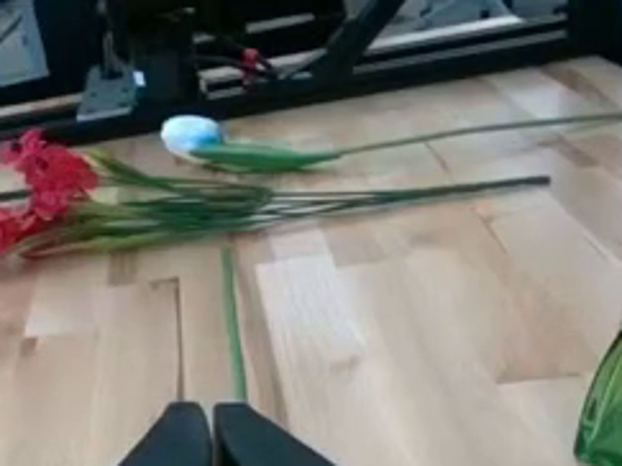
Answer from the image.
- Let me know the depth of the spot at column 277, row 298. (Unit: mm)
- The spot at column 277, row 298 lies at roughly 443 millimetres from the camera.
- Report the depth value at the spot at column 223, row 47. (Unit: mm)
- The camera is separated from the spot at column 223, row 47 by 795 millimetres.
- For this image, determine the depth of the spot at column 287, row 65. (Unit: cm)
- The spot at column 287, row 65 appears at a camera distance of 79.8 centimetres.
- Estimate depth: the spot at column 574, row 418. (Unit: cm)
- The depth of the spot at column 574, row 418 is 34.2 centimetres.
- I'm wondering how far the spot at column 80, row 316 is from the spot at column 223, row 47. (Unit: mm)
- The straight-line distance between the spot at column 223, row 47 and the spot at column 80, row 316 is 418 millimetres.
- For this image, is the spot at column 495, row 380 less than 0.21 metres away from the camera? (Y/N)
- N
